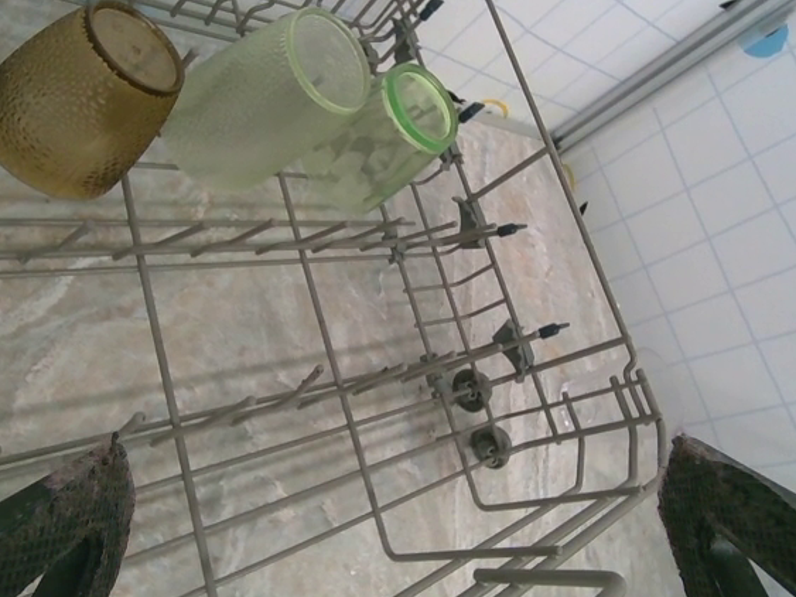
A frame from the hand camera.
Is it true that the amber-brown tumbler is anywhere but the right half of the image?
yes

A hand reaching in from which edge of the photo is more likely to knock the amber-brown tumbler, left or right?
left

